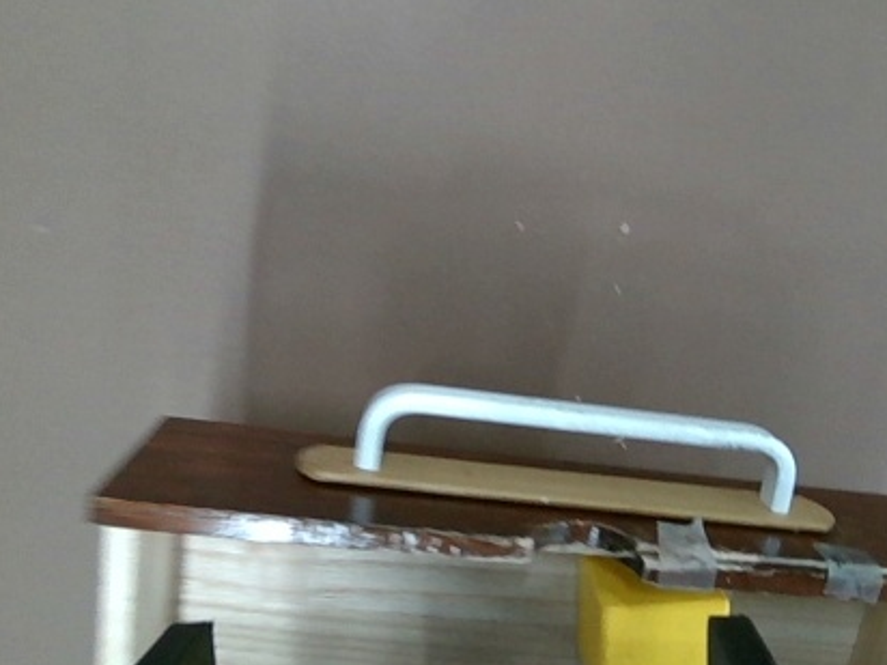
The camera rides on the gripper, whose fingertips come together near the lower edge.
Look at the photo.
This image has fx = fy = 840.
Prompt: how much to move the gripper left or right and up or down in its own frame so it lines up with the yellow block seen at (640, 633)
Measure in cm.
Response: right 5.6 centimeters, down 6.7 centimeters

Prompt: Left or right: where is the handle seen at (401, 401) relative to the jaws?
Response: left

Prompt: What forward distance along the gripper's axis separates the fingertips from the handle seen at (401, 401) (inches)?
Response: 5.3 inches

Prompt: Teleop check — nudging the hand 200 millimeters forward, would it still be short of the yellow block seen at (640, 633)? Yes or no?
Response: no

